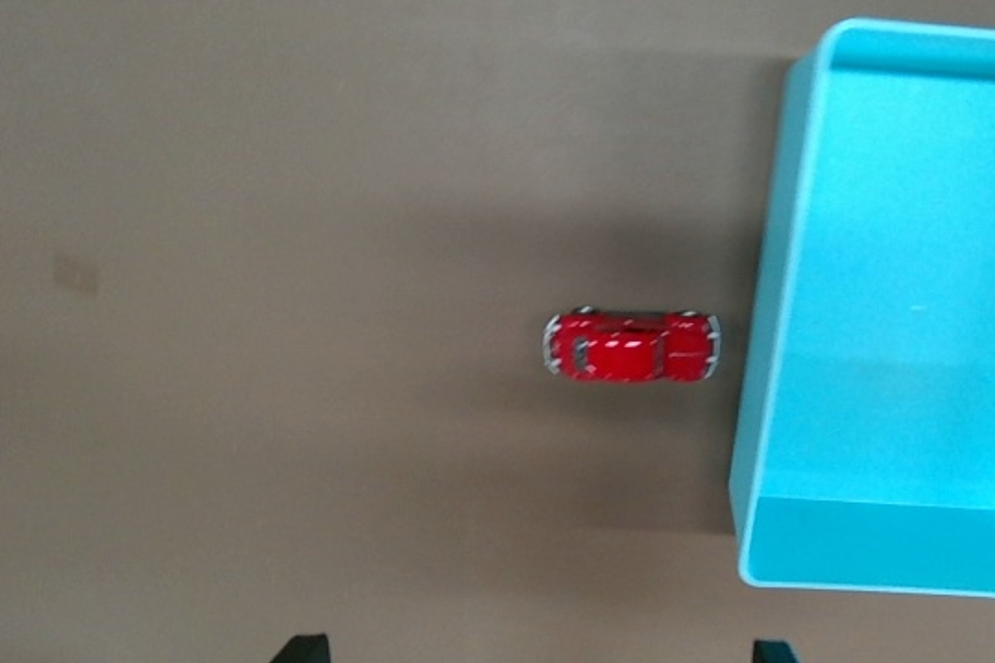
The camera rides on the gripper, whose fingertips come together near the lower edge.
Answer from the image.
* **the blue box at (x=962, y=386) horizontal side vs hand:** Right.
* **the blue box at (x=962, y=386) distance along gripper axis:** 0.346 m.
